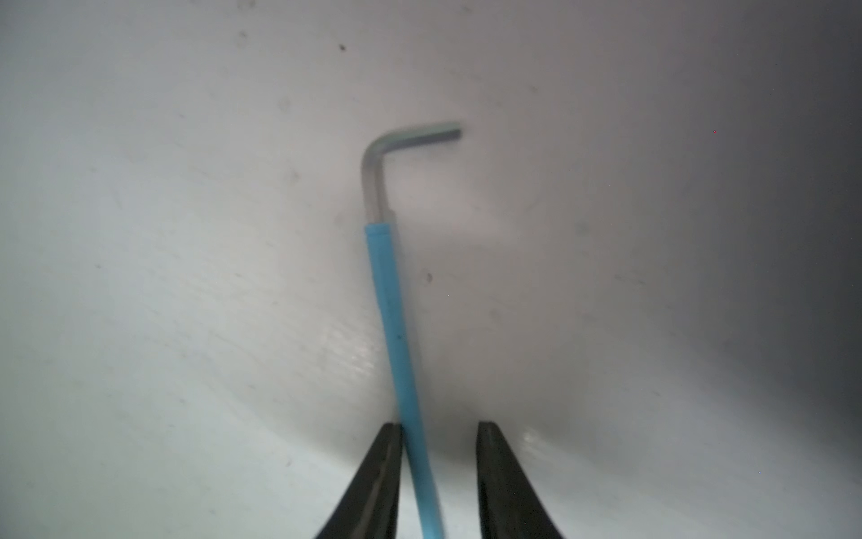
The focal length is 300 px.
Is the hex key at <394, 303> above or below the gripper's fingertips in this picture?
above

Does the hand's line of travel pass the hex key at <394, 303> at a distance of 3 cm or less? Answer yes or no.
no

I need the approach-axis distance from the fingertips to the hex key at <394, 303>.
1.2 cm

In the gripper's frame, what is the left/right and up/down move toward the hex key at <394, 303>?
left 1.2 cm, up 4.0 cm

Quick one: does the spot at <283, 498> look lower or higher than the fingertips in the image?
lower

